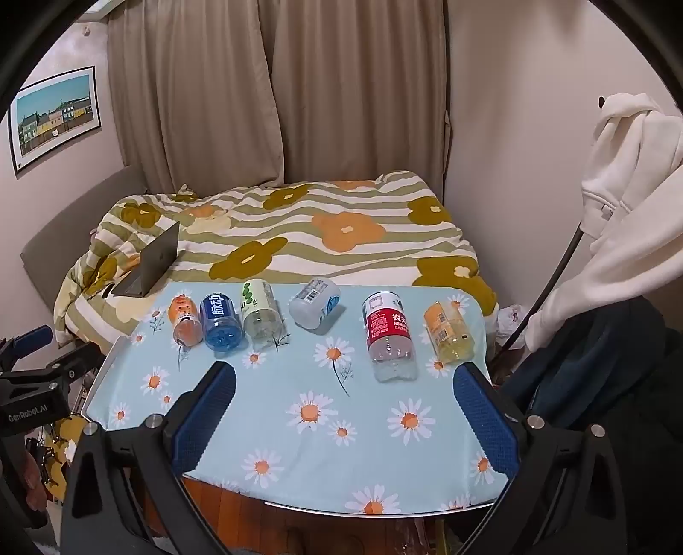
**Question:** How far is the surface at 164,232 from me, looking through this camera in millimetres? Reply in plain English.
**Answer:** It's about 835 mm away.

**Question:** How far is the surface at 523,174 from me, looking through this camera in millimetres? Reply in plain English.
**Answer:** It's about 675 mm away.

**Question:** How far is the surface at 491,470 from me, looking through this camera in millimetres? Reply in plain English.
**Answer:** It's about 239 mm away.

